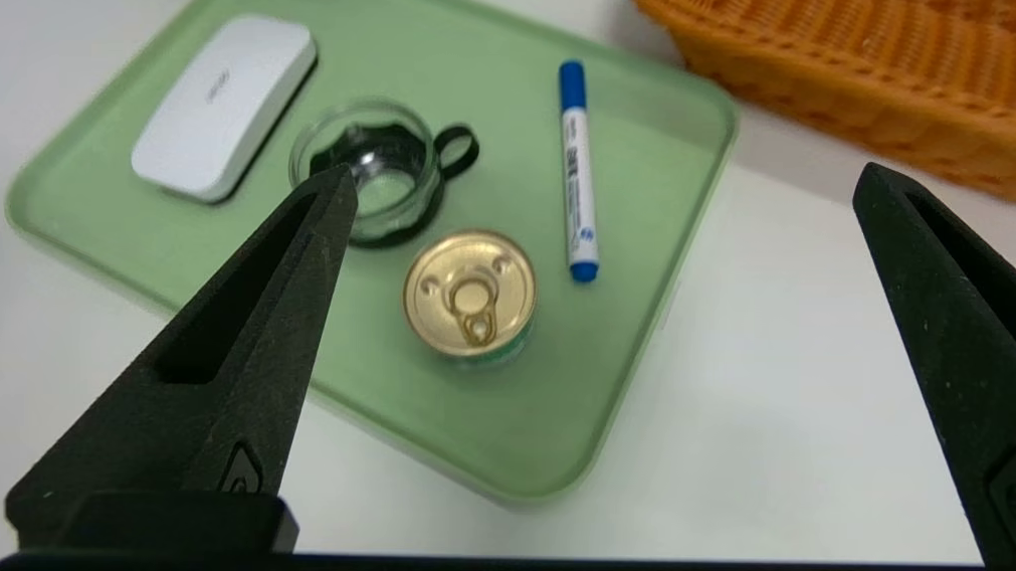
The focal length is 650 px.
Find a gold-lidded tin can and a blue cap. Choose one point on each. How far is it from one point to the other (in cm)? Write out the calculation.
Gold-lidded tin can: at (472, 280), depth ≈ 32.2 cm
Blue cap: at (570, 69), depth ≈ 40.6 cm
Gap in the image plane ≈ 13.3 cm
Depth gap = 40.6 - 32.2 = 8.4 cm
Straight-line distance = √(gap in the image plane² + depth gap²) = √(13.3² + 8.4²) = 15.7 cm
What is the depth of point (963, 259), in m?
0.093
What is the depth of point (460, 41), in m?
0.443
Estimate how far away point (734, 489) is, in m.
0.306
